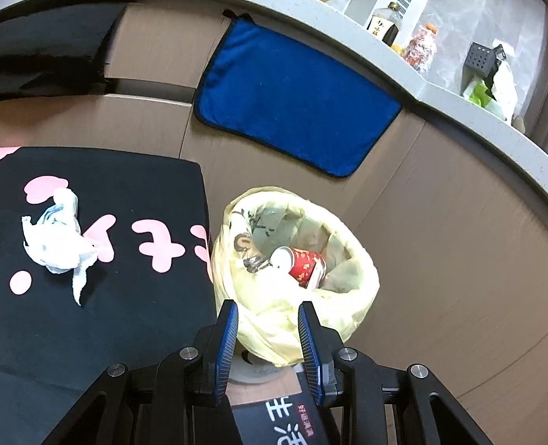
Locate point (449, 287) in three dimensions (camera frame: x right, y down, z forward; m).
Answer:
(0.311, 0.106, 0.339)

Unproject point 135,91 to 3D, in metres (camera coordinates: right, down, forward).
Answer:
(-0.214, -0.214, 0.302)

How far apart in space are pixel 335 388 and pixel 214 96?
38.8 centimetres

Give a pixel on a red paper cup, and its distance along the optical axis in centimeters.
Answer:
(305, 266), 39.1 centimeters

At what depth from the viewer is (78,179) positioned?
255mm

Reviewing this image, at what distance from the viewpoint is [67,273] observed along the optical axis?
166mm

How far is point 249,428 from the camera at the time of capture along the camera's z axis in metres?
0.484

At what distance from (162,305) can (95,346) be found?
7.3cm

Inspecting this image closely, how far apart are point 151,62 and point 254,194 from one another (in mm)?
268

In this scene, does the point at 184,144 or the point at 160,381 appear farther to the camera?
the point at 184,144

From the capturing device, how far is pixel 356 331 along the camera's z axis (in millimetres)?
514

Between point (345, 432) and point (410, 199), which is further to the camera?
point (410, 199)

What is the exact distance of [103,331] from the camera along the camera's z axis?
0.488ft

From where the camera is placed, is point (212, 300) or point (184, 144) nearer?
point (212, 300)

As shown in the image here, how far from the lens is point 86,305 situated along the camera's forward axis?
0.156m

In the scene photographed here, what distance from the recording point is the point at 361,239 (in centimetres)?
55.3

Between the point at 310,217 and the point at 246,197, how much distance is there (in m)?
0.130

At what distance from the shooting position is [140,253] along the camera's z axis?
22.2 centimetres
